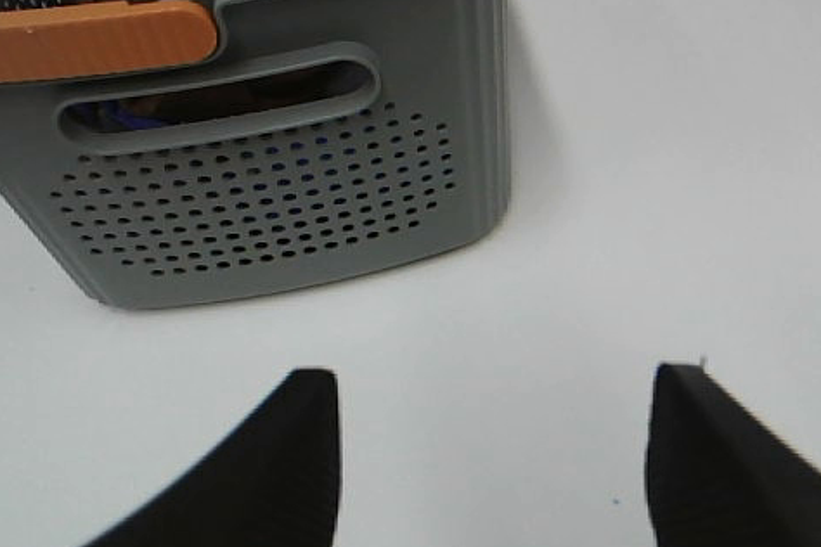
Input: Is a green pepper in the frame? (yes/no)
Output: no
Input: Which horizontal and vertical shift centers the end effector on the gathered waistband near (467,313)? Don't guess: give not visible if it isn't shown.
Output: not visible
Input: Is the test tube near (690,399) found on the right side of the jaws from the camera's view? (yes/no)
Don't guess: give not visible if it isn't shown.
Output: not visible
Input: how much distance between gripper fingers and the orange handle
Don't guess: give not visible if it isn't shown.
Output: about 23.5 cm
